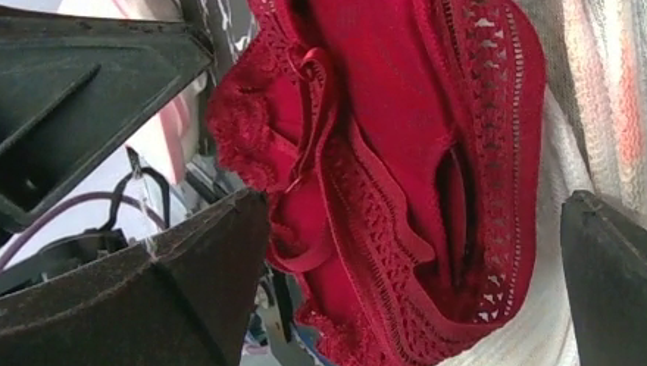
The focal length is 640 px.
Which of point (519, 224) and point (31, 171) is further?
point (31, 171)

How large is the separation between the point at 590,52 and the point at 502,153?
0.03 meters

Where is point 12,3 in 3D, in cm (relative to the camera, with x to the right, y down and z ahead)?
(-29.7, -17.7, 67.0)

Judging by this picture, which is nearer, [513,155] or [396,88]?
[513,155]

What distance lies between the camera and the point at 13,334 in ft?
0.23

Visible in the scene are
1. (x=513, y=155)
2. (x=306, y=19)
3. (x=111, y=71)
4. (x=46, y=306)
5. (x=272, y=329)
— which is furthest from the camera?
(x=272, y=329)

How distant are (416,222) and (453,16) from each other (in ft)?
0.19

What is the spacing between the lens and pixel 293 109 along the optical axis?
0.20 meters

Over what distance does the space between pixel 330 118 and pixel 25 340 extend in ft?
0.41

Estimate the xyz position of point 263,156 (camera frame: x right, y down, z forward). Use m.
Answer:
(-0.019, -0.009, 0.225)

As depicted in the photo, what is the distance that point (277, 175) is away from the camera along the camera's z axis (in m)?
0.22

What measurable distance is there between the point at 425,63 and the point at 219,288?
6.7 centimetres

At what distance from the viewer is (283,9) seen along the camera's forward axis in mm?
188

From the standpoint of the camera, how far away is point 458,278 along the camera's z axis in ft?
0.53

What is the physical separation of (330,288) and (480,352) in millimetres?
55

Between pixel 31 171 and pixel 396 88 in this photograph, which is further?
pixel 31 171

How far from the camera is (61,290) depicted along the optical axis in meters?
0.10

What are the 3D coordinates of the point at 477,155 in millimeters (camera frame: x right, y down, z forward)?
(36, -6, 144)

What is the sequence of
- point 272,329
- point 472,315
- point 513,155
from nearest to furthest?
point 513,155
point 472,315
point 272,329

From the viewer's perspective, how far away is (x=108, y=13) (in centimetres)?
45.0

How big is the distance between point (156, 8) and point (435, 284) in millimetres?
326

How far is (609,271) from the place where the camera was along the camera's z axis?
10.1 cm

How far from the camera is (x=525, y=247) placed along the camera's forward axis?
5.60 inches
